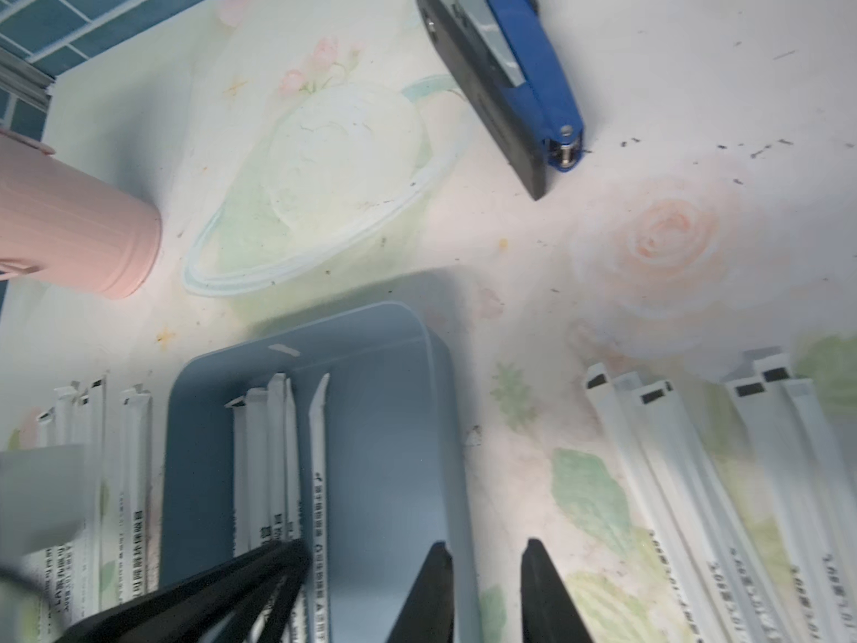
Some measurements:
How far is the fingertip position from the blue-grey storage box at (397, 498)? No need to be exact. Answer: roughly 5 inches
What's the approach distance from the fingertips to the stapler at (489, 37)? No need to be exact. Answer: roughly 8 inches
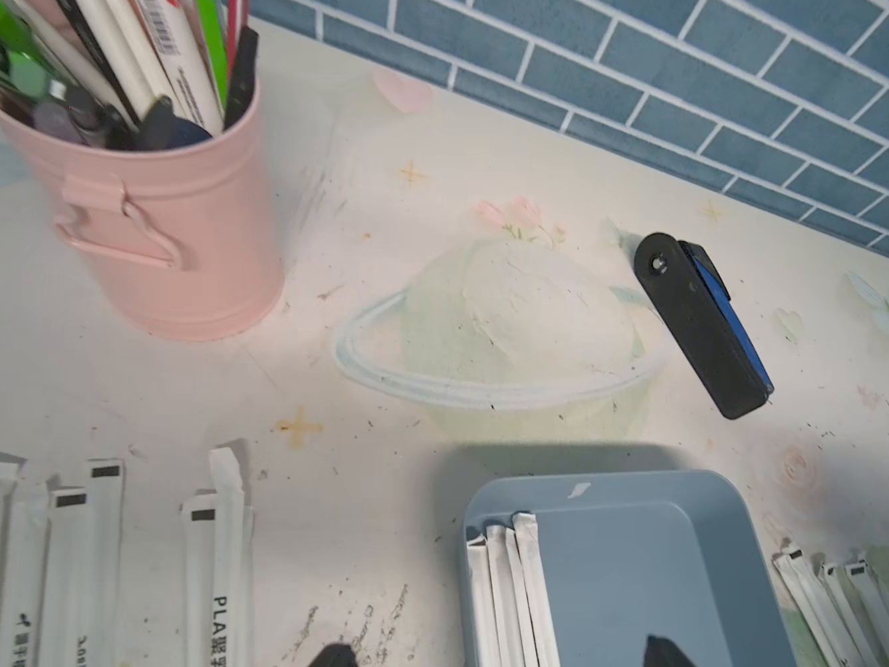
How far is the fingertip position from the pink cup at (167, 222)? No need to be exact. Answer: roughly 8 inches
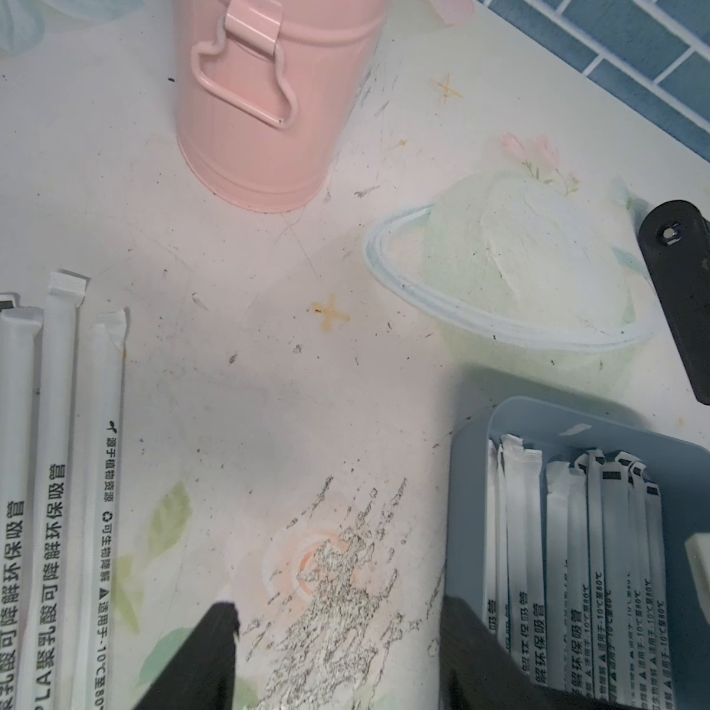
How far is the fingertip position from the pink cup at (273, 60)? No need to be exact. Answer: roughly 7 inches
